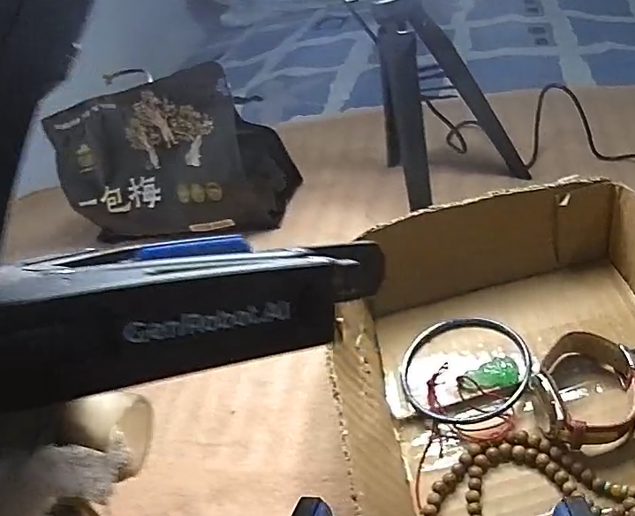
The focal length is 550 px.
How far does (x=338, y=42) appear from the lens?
32.28 inches

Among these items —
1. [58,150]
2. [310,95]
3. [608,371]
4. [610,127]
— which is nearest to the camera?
[608,371]

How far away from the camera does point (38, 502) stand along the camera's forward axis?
4.17 inches

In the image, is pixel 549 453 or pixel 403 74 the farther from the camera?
pixel 403 74

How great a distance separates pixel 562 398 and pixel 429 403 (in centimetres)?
7.0

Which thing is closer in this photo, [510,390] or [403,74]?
[510,390]

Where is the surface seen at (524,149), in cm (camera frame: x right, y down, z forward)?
(16.8, -9.6, 43.0)

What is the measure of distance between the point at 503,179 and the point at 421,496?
26.6 cm

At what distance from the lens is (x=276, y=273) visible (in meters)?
0.110

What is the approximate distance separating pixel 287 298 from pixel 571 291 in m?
0.237

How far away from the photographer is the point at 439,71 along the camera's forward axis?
2.087ft

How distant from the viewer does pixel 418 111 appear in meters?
0.345

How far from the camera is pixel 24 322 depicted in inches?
3.24

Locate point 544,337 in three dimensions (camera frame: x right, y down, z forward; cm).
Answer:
(12.1, 4.1, 27.1)

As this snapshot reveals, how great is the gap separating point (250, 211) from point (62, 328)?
35.8cm

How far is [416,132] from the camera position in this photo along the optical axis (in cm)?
34.9

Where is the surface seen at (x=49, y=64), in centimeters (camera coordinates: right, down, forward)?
(-5.4, -4.0, 9.4)

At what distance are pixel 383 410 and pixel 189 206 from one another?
0.274 m

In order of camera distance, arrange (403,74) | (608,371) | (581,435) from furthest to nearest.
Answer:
(403,74)
(608,371)
(581,435)

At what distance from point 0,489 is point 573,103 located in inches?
20.63

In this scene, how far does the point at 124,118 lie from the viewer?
440 millimetres

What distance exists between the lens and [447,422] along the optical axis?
254 mm

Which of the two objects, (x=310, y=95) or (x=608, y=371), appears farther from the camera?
(x=310, y=95)
